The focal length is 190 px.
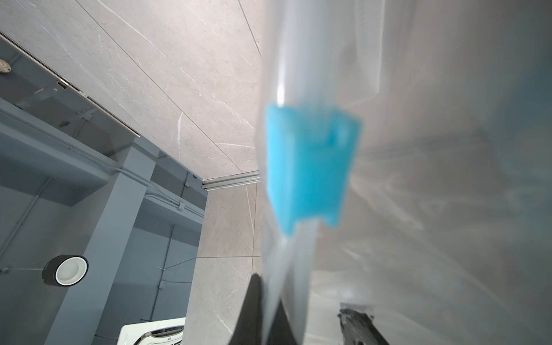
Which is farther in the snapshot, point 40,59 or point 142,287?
point 142,287

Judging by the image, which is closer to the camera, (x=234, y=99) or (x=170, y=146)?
(x=234, y=99)

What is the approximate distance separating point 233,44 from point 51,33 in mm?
353

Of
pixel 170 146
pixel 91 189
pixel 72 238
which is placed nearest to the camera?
pixel 170 146

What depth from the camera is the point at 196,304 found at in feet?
2.108

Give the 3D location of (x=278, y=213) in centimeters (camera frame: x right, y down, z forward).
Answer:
(0.6, 1.9, 9.8)

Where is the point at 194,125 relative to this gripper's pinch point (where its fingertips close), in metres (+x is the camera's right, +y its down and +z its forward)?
(-0.211, -0.180, 0.474)

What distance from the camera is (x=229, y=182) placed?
2.650 feet

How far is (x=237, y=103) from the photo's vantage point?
49.9 cm

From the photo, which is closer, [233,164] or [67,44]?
[67,44]

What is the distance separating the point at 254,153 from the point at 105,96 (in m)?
0.434

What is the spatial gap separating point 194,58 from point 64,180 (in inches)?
74.38

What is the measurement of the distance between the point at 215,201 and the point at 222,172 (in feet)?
0.383

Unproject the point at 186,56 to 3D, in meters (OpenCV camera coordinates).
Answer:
(-0.164, -0.225, 0.399)

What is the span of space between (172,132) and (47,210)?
167.5 cm

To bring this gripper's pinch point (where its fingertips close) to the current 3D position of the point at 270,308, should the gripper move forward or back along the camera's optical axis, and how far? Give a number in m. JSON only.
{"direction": "back", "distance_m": 0.023}

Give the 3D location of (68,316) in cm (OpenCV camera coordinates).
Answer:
(-116.3, 79.0, 113.3)

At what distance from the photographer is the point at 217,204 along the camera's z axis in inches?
31.30

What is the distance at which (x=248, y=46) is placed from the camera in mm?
379

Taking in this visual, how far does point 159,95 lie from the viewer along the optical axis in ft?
1.584

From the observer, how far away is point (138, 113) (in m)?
0.538

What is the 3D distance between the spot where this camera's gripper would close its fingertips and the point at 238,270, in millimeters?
620

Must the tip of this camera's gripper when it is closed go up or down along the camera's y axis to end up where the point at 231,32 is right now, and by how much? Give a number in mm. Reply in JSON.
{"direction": "up", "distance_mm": 294}

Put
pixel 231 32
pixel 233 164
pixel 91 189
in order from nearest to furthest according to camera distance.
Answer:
pixel 231 32
pixel 233 164
pixel 91 189

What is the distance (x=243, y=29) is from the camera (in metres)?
0.354

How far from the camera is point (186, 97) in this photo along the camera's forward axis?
48.5 cm

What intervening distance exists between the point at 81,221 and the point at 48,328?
60.4 cm
